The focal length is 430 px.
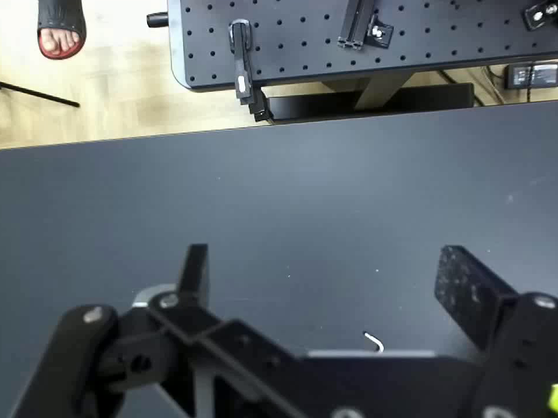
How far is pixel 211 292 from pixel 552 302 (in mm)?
538

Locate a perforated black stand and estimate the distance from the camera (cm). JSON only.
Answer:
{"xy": [290, 46], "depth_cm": 55.9}

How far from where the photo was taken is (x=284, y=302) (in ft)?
2.013

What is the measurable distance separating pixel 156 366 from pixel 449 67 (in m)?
0.553

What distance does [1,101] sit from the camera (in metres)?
1.415

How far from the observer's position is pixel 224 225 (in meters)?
0.613

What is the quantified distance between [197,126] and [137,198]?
0.796 meters

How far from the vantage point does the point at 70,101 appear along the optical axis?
1376mm

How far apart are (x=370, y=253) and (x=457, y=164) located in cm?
16.3

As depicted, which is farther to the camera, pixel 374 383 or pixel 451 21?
pixel 451 21

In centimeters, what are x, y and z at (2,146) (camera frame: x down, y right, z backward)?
(-22.2, -97.2, -142.9)

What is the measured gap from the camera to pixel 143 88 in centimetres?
137.6

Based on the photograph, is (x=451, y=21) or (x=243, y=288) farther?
(x=243, y=288)

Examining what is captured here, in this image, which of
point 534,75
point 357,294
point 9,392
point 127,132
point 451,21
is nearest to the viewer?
point 451,21

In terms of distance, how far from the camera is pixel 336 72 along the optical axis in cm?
55.3

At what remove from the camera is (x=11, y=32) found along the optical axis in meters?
1.391

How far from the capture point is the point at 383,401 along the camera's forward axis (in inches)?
3.33

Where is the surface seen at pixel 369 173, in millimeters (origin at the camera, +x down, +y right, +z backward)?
(-48, 122, -590)
